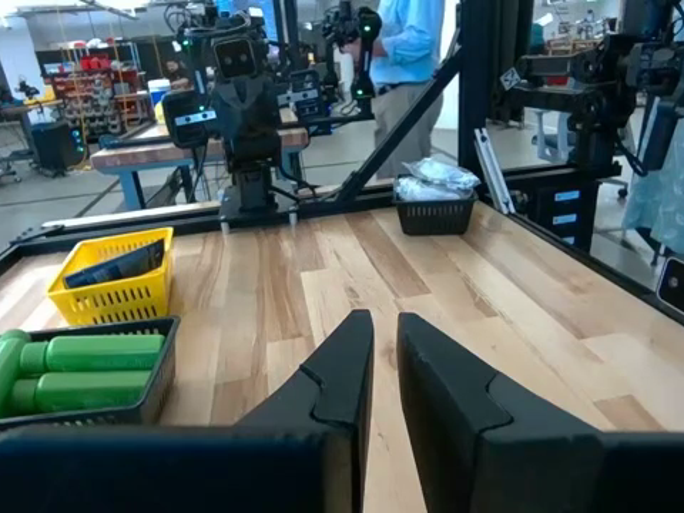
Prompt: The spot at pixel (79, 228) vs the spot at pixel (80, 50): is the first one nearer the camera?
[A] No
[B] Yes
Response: [B] Yes

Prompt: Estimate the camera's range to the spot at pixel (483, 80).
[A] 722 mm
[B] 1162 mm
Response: [A] 722 mm

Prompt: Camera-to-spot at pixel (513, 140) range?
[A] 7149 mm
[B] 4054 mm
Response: [B] 4054 mm

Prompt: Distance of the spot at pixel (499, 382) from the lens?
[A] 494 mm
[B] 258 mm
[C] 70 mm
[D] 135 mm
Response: [C] 70 mm

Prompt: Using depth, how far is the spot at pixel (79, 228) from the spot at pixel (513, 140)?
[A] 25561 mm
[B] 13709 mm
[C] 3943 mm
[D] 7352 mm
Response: [C] 3943 mm

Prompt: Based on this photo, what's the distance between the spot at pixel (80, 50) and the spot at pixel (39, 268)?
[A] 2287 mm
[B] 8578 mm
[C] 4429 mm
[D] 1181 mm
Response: [C] 4429 mm

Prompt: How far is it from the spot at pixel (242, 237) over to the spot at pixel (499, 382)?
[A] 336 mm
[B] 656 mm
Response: [B] 656 mm

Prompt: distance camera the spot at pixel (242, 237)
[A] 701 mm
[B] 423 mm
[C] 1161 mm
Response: [A] 701 mm

